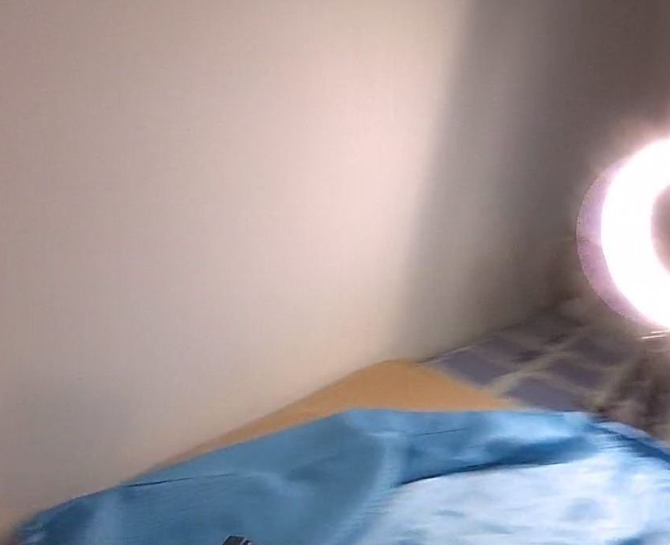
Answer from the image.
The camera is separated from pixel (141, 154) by 19.6 inches.
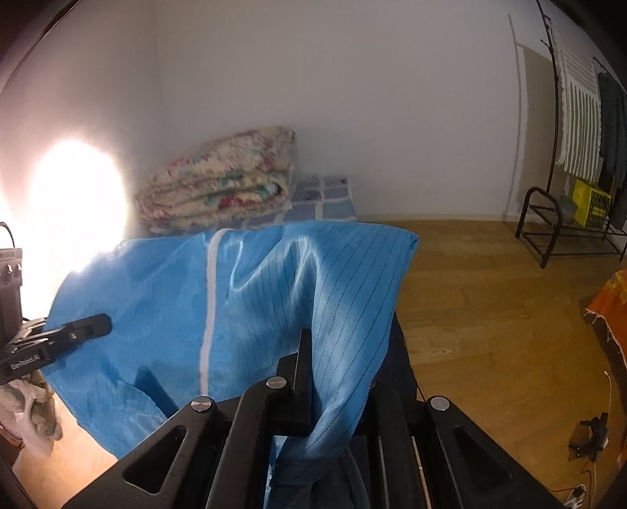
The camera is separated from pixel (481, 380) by 23.1 inches.
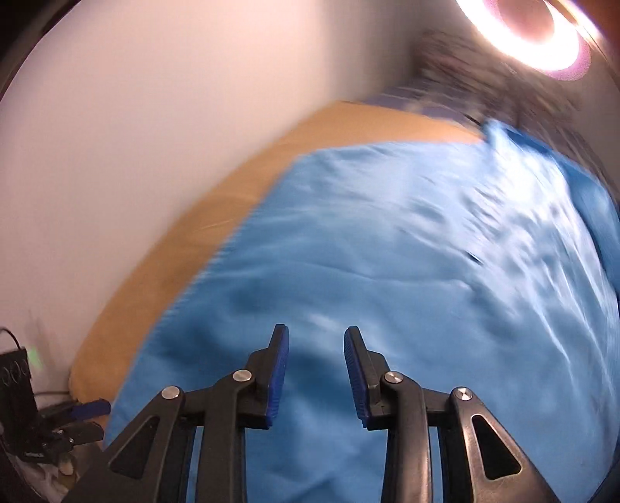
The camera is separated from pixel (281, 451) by 5.4 inches.
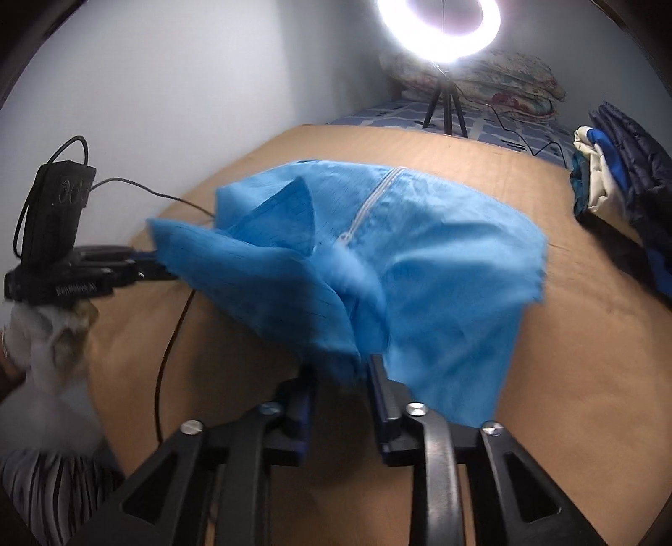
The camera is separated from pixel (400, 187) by 7.2 inches.
